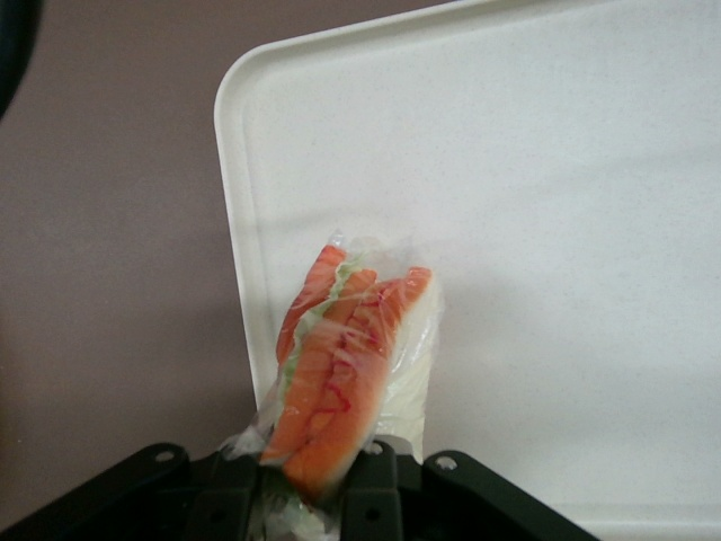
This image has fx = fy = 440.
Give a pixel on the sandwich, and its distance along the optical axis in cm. [350, 373], 12.7 cm
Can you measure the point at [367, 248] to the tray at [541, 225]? 8.5 cm.
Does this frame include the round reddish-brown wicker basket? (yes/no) No.
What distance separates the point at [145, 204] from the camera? 25.0 cm.
